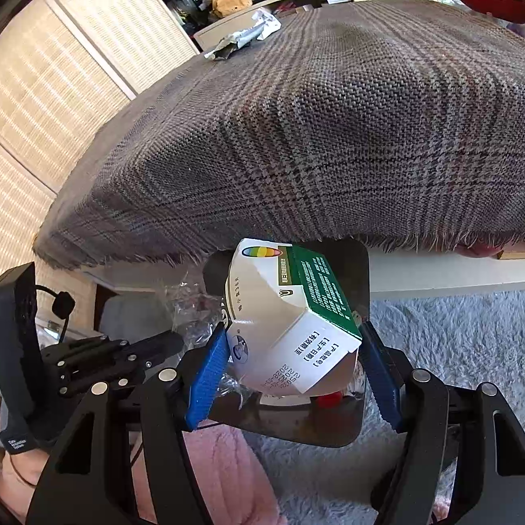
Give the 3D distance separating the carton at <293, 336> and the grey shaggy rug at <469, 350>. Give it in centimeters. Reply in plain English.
Roughly 40 centimetres in a straight line.
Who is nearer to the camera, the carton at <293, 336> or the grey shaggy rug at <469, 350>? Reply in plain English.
Going with the carton.
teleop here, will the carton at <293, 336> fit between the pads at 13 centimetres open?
yes
